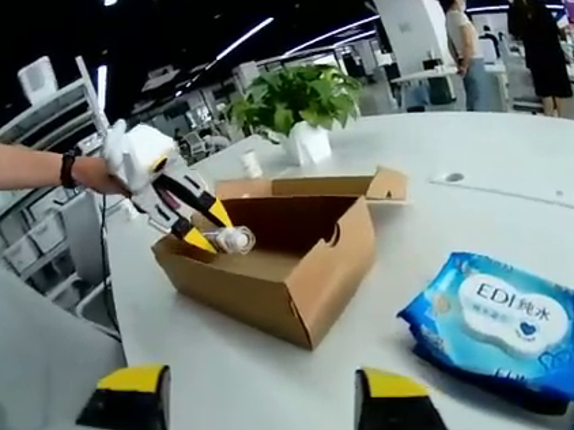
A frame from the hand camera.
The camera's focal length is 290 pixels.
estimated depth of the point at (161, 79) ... 476.7 centimetres.
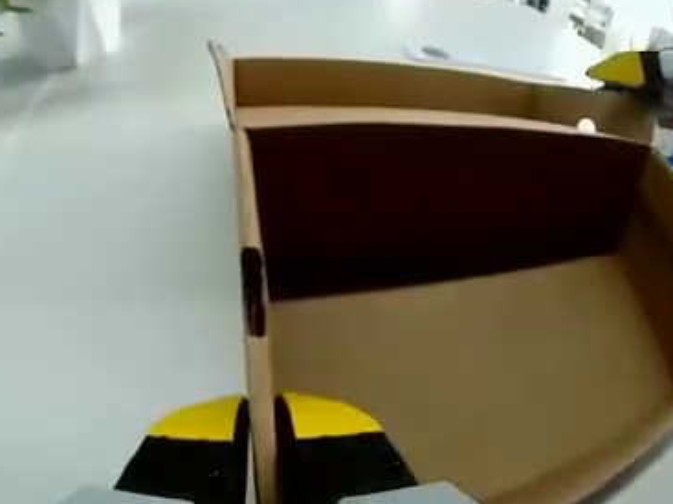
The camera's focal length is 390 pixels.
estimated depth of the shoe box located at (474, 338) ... 19.8 centimetres.
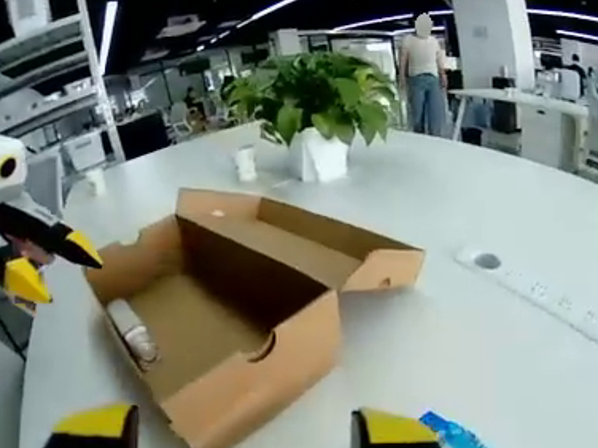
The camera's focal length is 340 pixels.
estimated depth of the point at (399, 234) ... 50.4 centimetres.
